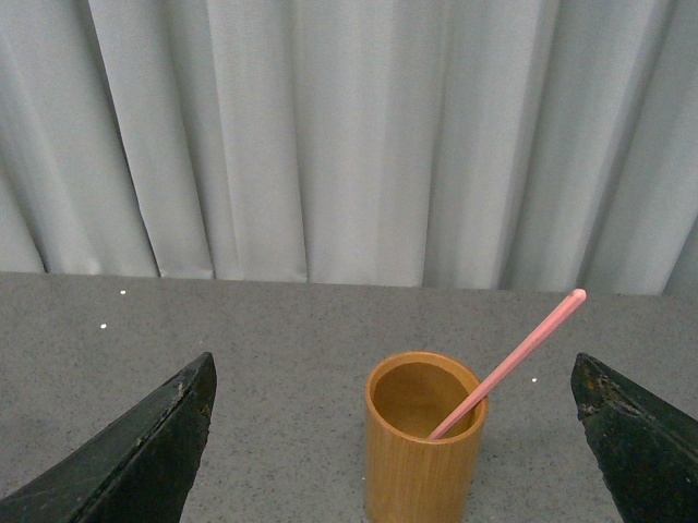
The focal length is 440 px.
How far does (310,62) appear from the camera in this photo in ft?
1.68

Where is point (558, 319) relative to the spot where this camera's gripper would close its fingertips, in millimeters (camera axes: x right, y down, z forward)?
(113, 8, 149)

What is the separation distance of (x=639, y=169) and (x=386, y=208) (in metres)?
0.34

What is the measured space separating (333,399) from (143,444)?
1.298 feet

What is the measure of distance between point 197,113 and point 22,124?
0.769 feet

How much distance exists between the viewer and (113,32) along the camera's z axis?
0.47 meters

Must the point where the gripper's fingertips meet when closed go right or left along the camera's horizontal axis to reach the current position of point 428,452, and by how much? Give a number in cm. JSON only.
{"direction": "right", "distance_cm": 4.0}

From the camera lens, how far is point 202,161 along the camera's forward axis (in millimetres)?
575

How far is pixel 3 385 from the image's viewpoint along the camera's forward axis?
1.528 ft

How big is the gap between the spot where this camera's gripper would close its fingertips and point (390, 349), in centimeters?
42.5

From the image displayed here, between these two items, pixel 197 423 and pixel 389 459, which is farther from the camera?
pixel 389 459

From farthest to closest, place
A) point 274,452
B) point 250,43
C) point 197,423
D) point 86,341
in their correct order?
point 86,341
point 250,43
point 274,452
point 197,423

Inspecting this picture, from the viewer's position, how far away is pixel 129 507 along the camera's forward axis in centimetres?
6.8

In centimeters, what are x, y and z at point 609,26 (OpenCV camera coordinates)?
(28.9, -26.7, 47.8)

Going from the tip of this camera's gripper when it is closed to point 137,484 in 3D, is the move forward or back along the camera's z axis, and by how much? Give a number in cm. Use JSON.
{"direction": "back", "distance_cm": 3.0}

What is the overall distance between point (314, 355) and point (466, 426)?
241 millimetres

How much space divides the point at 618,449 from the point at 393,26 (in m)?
0.47

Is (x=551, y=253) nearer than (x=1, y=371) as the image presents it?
No

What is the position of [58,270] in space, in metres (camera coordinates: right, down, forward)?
(-0.459, 0.006, 0.679)

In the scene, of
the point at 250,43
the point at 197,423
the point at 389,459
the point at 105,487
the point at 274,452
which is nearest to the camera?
the point at 105,487

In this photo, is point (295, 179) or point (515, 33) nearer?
point (515, 33)

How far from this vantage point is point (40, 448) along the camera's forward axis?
1.309 ft

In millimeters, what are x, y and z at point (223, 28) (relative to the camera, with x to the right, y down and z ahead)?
(-134, -252, 456)

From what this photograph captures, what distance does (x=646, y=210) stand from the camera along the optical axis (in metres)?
0.58

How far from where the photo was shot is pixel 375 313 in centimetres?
57.6

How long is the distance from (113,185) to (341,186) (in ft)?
1.00

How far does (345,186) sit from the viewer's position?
1.885 feet
